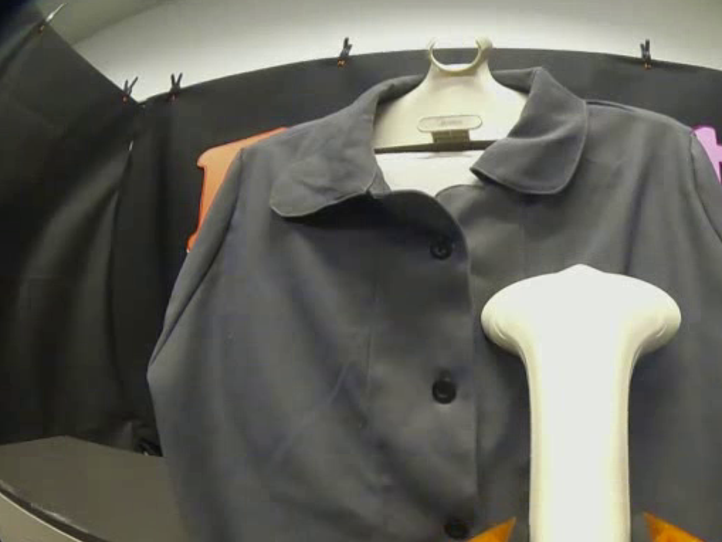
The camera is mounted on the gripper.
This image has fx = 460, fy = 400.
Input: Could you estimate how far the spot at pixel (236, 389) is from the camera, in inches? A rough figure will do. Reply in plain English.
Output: The spot at pixel (236, 389) has a depth from the camera of 12 inches.
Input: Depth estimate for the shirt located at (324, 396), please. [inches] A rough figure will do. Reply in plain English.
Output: The shirt located at (324, 396) sits 11 inches from the camera.
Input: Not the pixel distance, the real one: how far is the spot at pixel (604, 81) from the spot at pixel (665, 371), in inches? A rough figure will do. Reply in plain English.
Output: The distance separating the spot at pixel (604, 81) and the spot at pixel (665, 371) is roughly 43 inches.
